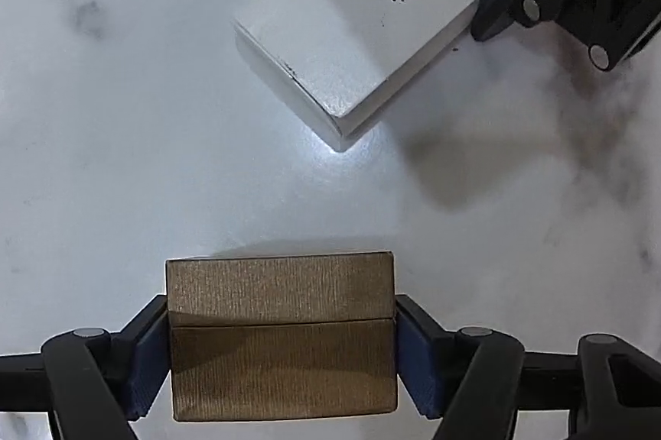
Question: Edge to edge, how wide is the brown cardboard box at pixel <271, 338>? Use centimetres. Roughly is fine. Use a full sentence.
Answer: Measured across, the brown cardboard box at pixel <271, 338> comes to 5 centimeters.

Question: What's the z-distance of the brown cardboard box at pixel <271, 338> from the camera? Use centimetres. Roughly is fine. Use a full sentence.
Answer: The brown cardboard box at pixel <271, 338> lies at roughly 12 centimeters from the camera.

